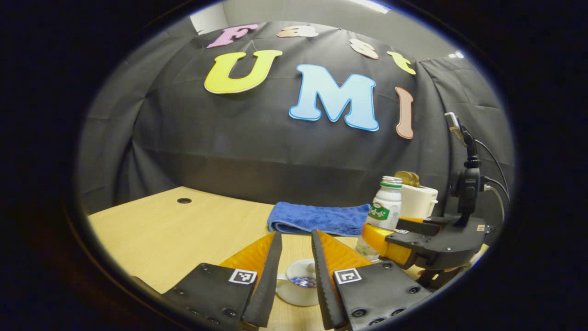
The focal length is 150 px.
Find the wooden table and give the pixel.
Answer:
(161, 234)

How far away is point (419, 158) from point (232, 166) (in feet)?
3.12

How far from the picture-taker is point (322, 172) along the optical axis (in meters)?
0.58

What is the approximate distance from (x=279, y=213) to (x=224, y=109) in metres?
0.52

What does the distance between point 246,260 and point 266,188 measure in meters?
0.51

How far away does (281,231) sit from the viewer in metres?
0.36

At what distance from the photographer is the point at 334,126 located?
56.3 cm

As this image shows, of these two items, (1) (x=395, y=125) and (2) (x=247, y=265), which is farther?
(1) (x=395, y=125)

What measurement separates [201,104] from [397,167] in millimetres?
978

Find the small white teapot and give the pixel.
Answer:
[299, 288]

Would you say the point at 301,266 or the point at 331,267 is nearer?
the point at 331,267

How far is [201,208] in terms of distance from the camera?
41.5 centimetres

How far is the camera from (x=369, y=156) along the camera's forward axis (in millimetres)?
577

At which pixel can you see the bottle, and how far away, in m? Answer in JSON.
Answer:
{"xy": [388, 202], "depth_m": 0.204}

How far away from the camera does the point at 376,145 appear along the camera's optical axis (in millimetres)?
574

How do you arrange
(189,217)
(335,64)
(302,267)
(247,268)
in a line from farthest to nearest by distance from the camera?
(335,64), (189,217), (302,267), (247,268)

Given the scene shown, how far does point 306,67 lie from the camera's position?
0.54 metres

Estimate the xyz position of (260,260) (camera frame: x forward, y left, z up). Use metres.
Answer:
(0.083, 0.025, -0.077)

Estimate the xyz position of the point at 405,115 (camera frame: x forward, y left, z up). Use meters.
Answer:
(0.569, -0.601, 0.316)

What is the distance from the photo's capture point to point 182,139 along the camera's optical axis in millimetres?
509
